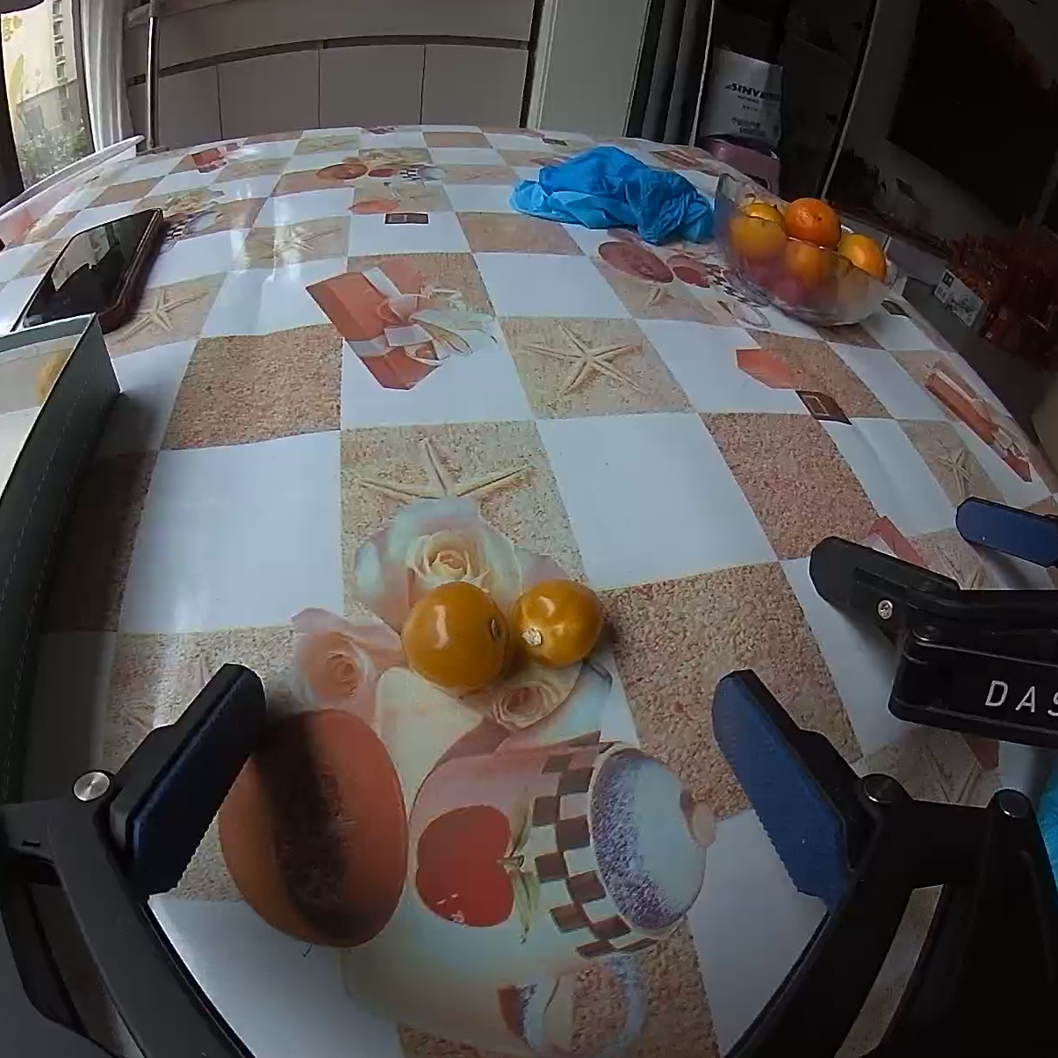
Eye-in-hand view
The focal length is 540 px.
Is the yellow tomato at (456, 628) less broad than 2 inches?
yep
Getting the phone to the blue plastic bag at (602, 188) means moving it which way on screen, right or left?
right
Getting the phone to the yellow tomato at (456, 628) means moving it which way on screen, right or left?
right
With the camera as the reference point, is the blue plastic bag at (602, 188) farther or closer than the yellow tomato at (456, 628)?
farther
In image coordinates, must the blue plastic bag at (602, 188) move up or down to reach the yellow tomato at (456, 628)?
down
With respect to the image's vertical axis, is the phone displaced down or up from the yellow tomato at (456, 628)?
up
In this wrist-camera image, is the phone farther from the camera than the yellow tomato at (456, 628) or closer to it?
farther
